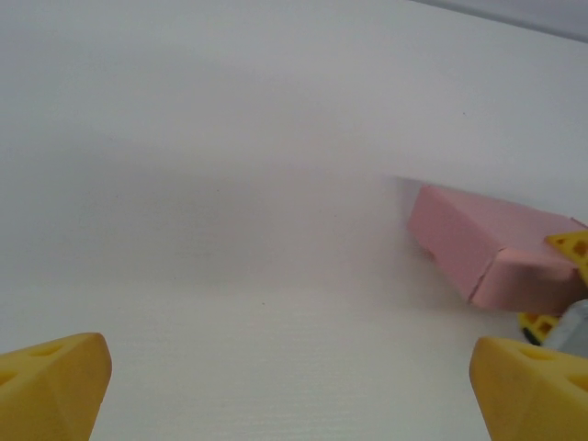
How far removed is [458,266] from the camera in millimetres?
235

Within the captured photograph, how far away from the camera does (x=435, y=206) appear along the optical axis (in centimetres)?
27.2

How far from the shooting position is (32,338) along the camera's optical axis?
8.79 inches

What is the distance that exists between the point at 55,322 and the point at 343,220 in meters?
0.221

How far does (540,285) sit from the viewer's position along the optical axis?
8.56 inches

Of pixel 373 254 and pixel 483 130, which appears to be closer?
pixel 373 254

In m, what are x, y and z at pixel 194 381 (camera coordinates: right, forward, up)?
(-0.063, 0.235, -0.106)

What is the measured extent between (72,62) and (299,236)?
24.4 cm

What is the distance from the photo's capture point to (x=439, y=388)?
27.1cm

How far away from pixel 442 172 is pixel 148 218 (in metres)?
0.274

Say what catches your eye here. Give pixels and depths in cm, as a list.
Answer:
- box (487, 253): 21.5 cm

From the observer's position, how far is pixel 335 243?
0.298m

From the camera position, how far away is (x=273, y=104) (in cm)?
33.7

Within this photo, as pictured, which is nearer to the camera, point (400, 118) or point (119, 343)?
point (119, 343)

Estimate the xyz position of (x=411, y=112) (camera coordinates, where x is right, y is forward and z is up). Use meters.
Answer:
(0.126, 0.376, 0.113)

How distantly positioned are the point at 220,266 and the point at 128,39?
0.229 meters

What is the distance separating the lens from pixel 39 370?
0.237ft

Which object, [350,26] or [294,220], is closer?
[294,220]
